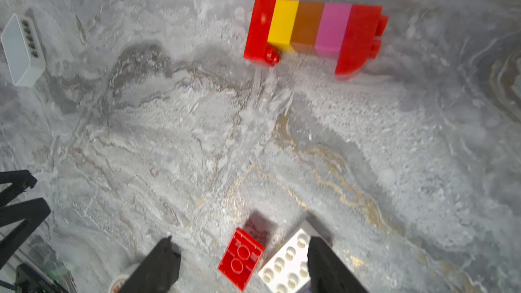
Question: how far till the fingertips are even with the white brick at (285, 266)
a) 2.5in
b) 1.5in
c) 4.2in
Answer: a

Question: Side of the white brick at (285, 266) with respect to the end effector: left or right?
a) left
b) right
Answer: b

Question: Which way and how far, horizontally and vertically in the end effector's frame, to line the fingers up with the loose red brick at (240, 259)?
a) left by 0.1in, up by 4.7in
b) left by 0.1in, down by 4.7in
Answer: b

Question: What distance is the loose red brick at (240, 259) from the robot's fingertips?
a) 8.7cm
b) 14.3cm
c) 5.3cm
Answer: b

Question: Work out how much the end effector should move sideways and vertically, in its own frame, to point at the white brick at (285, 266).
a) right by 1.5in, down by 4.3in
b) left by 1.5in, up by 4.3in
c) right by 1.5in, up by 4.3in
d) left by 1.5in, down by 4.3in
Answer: a

